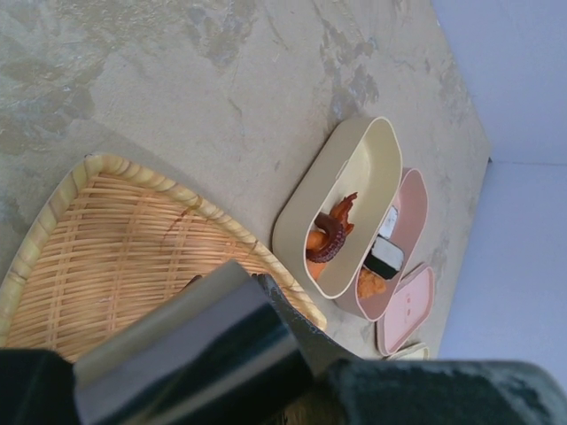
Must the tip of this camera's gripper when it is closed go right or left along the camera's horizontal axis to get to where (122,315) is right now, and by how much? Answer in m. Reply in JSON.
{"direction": "left", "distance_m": 0.086}

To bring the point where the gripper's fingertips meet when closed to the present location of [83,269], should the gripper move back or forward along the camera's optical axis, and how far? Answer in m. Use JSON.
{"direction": "forward", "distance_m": 0.063}

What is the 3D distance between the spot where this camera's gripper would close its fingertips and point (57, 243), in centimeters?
10.6

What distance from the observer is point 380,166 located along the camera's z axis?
1.474 ft

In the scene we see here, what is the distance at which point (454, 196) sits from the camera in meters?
0.732

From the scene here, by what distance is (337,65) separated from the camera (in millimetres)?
395

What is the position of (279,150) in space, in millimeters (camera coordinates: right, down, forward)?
(-4, -55, 345)

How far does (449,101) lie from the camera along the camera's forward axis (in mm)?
644

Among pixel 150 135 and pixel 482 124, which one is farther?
pixel 482 124

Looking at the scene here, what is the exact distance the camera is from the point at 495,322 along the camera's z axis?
0.809m

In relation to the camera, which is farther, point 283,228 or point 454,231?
point 454,231

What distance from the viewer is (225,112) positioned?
0.959 ft

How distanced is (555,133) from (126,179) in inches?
32.48

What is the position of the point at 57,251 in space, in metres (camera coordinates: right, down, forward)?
(-0.118, 0.020, 0.189)

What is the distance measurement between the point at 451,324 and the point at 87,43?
87.1 centimetres

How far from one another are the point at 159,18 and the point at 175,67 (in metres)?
0.031

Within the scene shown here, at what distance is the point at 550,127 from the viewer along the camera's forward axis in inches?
29.20

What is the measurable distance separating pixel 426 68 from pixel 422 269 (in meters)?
0.310

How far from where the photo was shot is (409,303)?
61.8 cm

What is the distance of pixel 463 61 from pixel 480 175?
0.292 metres

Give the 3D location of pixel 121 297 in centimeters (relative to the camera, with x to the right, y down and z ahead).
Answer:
(-10.5, 5.5, 23.8)

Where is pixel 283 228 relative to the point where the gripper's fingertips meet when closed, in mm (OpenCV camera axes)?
(18, -11, 191)

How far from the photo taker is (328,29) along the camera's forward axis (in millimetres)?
375

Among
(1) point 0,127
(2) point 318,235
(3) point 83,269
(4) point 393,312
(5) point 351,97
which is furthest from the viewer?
(4) point 393,312

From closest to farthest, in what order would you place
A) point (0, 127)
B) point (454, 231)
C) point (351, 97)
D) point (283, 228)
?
1. point (0, 127)
2. point (283, 228)
3. point (351, 97)
4. point (454, 231)

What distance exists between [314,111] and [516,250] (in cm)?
67.3
